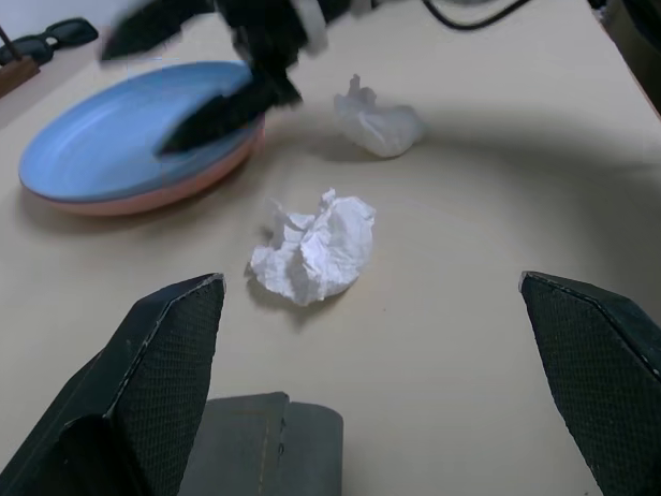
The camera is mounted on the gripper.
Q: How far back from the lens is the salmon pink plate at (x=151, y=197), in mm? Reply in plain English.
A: About 272 mm from the camera.
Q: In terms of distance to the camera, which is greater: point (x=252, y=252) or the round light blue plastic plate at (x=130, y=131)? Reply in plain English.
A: Looks like the round light blue plastic plate at (x=130, y=131).
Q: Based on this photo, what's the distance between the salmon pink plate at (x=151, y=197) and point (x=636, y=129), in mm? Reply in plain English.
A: I'd say 329 mm.
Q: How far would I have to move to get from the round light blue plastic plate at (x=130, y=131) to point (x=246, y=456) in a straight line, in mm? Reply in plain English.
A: Straight line: 333 mm.
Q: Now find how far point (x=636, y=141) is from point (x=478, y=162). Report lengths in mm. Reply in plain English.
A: The distance is about 106 mm.
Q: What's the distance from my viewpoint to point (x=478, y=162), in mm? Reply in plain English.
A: Its depth is about 281 mm.
